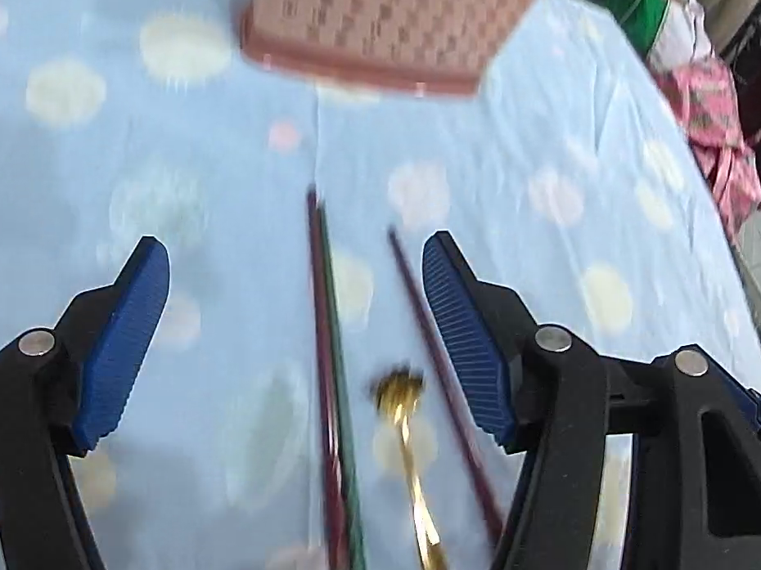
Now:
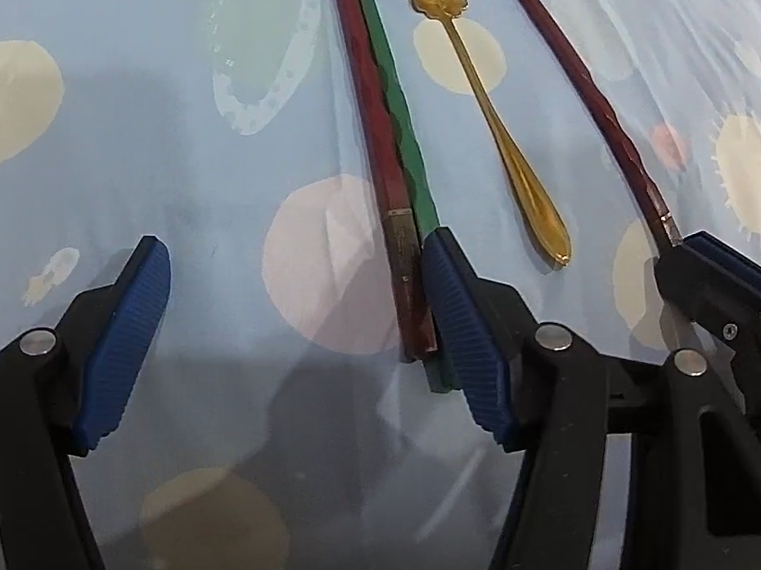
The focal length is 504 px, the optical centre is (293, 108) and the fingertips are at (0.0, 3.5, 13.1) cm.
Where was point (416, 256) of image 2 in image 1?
out of view
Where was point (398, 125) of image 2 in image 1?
[350, 513]
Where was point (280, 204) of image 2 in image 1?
[264, 563]
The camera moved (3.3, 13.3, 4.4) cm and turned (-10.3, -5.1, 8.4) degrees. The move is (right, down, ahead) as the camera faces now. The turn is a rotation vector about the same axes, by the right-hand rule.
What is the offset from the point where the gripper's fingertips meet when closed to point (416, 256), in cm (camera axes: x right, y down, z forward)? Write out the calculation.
In image 1: out of view, so can't triangulate
Depth by eye ≈ 12.5 cm
Right of the camera ≈ 3.2 cm
Down from the camera ≈ 3.9 cm
From the fingertips = (right, down, depth) − fingertips = (3.2, 3.9, 12.5) − (0.0, 3.5, 13.1) = (3.2, 0.4, -0.6) cm
If I closed now, would that point be between the fingertips? maybe
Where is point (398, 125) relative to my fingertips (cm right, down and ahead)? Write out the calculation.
In image 1: (350, 513)
Lens distortion: too large to triangulate
Depth by eye ≈ 14.5 cm
Right of the camera = (x − centre x) × depth ÷ focal length = (398 − 293) × 14.5 ÷ 504 = 3.0 cm
Down from the camera = (y − centre y) × depth ÷ focal length = (125 − 108) × 14.5 ÷ 504 = 0.5 cm
From the fingertips = (right, down, depth) − fingertips = (3.0, 0.5, 14.5) − (0.0, 3.5, 13.1) = (3.0, -3.0, 1.4) cm
If I closed now, would that point be between the fingertips? no
